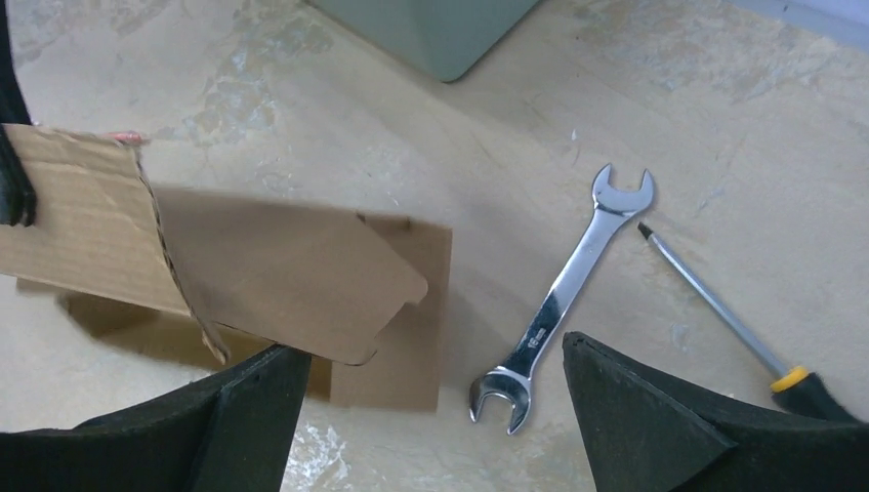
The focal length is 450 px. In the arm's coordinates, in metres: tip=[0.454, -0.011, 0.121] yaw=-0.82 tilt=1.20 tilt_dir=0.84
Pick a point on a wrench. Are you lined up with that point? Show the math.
Wrench: pixel (505, 383)
Spot straight below the gripper: (480, 369)
Offset right in the image ~ 0.014 m
Offset up in the image ~ -0.009 m
Image right, in the arm's axes = (cos(yaw), sin(yaw)) = (cos(-0.82), sin(-0.82)) = (0.682, -0.731)
Image up, in the arm's axes = (-sin(yaw), cos(yaw)) = (0.731, 0.682)
Move = offset right * image right + offset up * image up = 0.014 * (0.682, -0.731) + (-0.009) * (0.731, 0.682) = (0.003, -0.016) m
Goal = tip + move = (0.454, -0.011) + (0.003, -0.016) = (0.457, -0.027) m
Length of the move = sqrt(0.003**2 + (-0.016)**2) = 0.016 m
Lined up (within 0.02 m)? 0.016 < 0.02, so yes
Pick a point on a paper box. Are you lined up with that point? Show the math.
Paper box: pixel (318, 277)
Spot straight below the gripper: (480, 369)
Offset right in the image ~ -0.041 m
Offset up in the image ~ 0.018 m
Image right, in the arm's axes = (cos(yaw), sin(yaw)) = (cos(-0.82), sin(-0.82)) = (0.682, -0.731)
Image up, in the arm's axes = (-sin(yaw), cos(yaw)) = (0.731, 0.682)
Move = offset right * image right + offset up * image up = -0.041 * (0.682, -0.731) + 0.018 * (0.731, 0.682) = (-0.015, 0.042) m
Goal = tip + move = (0.454, -0.011) + (-0.015, 0.042) = (0.439, 0.031) m
Length of the move = sqrt((-0.015)**2 + 0.042**2) = 0.045 m
Lined up (within 0.02 m)? 0.045 >= 0.02, so no
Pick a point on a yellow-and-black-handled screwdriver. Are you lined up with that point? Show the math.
Yellow-and-black-handled screwdriver: pixel (800, 395)
Spot straight below the gripper: (480, 369)
Offset right in the image ~ 0.146 m
Offset up in the image ~ -0.018 m
Image right, in the arm's axes = (cos(yaw), sin(yaw)) = (cos(-0.82), sin(-0.82)) = (0.682, -0.731)
Image up, in the arm's axes = (-sin(yaw), cos(yaw)) = (0.731, 0.682)
Move = offset right * image right + offset up * image up = 0.146 * (0.682, -0.731) + (-0.018) * (0.731, 0.682) = (0.086, -0.119) m
Goal = tip + move = (0.454, -0.011) + (0.086, -0.119) = (0.540, -0.130) m
Length of the move = sqrt(0.086**2 + (-0.119)**2) = 0.147 m
Lined up (within 0.02 m)? 0.147 >= 0.02, so no
